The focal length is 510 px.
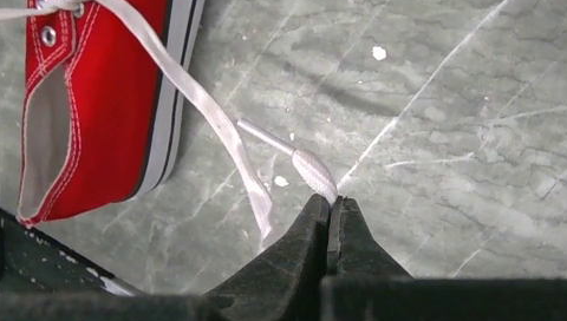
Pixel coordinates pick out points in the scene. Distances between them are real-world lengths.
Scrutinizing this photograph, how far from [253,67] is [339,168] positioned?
0.072 m

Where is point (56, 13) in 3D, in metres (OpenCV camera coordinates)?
(-0.109, -0.072, 0.263)

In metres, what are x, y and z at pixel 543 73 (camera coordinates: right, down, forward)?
(0.113, -0.038, 0.209)

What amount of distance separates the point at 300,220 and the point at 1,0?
0.328 m

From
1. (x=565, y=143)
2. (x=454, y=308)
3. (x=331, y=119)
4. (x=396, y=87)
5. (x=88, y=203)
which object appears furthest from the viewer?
(x=88, y=203)

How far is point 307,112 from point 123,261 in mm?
195

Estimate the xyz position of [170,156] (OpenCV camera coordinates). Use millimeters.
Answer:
(-66, -3, 318)

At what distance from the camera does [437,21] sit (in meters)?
0.225

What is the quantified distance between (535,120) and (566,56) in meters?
0.031

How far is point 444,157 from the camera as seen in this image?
0.798 ft

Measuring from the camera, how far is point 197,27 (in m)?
0.287

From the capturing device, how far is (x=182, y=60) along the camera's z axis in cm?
28.9

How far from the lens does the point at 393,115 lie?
0.250m

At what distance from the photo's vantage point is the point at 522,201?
0.231m

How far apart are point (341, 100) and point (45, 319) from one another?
9.22 inches

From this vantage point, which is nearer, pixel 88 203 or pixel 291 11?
pixel 291 11

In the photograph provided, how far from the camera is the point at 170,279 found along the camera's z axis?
368mm

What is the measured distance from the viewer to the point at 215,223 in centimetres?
33.1

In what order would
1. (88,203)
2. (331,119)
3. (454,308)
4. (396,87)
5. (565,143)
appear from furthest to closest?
(88,203), (331,119), (396,87), (565,143), (454,308)

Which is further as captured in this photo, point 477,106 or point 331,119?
point 331,119

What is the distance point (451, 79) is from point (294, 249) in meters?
0.160

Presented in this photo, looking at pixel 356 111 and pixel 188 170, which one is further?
pixel 188 170

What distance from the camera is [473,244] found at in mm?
250
